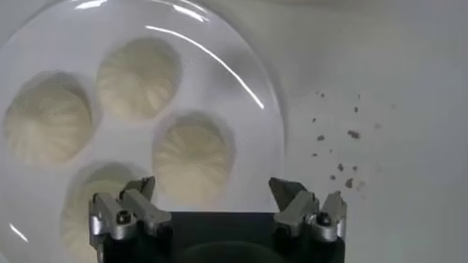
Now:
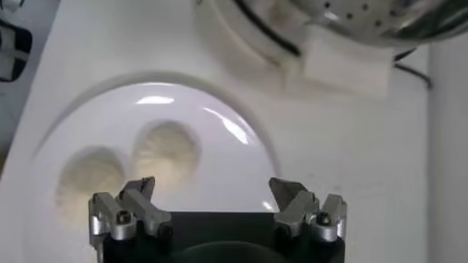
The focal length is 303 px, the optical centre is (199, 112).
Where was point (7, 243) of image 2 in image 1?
out of view
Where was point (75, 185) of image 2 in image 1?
[30, 118]
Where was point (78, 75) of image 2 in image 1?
out of view
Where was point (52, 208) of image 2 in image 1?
[6, 146]
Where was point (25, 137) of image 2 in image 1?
out of view
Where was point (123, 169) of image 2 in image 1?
[88, 98]
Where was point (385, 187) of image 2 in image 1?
[417, 108]
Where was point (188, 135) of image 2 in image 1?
[165, 53]
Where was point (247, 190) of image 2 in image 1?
[242, 116]
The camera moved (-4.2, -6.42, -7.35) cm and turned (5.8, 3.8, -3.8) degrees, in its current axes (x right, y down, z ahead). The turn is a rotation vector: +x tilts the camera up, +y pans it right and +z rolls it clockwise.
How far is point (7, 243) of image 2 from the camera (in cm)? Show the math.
Same point in image 1: out of view, so can't triangulate
Depth ≈ 35.5 cm
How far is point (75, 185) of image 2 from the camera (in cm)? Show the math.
Same point in image 1: (30, 118)
Lens distortion: small
Corrected for the turn = (30, 118) rotated by (-5.8, -3.8, 3.8) degrees = (1, 137)
Disparity in x = 1 − 75 = -74 px
Pixels from centre = 1 − 199 = -198 px
Depth = (focal length × move right − pixels from centre × move ahead) ÷ disparity = (303 × (-4.2) − (-198) × (-7.35)) ÷ (-74) = (-1272.6 − 1455.3) ÷ (-74) = -2727.9 ÷ (-74) = 36.9 cm
